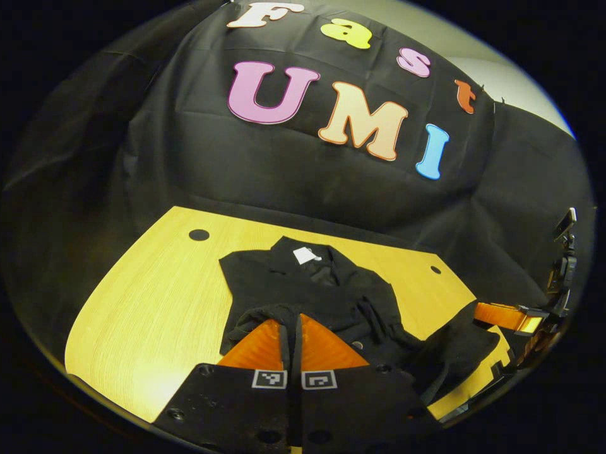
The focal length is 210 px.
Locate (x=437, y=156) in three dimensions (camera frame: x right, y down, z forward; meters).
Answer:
(0.588, -0.349, 0.672)

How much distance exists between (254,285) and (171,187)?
623 millimetres

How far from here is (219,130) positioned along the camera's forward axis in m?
0.58

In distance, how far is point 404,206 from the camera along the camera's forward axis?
78.1 centimetres

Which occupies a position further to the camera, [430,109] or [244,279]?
[430,109]

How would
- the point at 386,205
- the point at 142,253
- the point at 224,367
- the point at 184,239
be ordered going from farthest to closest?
the point at 386,205, the point at 184,239, the point at 142,253, the point at 224,367

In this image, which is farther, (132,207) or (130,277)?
(132,207)

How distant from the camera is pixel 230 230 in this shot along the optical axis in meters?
0.50

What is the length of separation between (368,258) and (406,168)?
45.7 centimetres

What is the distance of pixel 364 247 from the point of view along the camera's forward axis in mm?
628

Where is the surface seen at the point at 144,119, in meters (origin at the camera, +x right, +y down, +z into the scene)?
(-0.602, -0.477, 0.470)

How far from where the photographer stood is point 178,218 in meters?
0.47

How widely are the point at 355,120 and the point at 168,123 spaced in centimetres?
69.8

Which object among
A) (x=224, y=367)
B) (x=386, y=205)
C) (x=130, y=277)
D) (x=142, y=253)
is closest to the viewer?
(x=224, y=367)

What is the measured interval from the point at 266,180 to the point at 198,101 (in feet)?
1.45

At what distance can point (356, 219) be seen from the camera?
80.7cm

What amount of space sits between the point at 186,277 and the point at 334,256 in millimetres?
328

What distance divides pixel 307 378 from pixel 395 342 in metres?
0.28

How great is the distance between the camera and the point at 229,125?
575 millimetres

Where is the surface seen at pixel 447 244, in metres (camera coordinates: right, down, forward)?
(0.756, 0.099, 0.840)

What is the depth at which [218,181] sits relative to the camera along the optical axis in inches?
26.33

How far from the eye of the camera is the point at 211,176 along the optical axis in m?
0.66

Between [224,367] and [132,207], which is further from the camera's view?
[132,207]
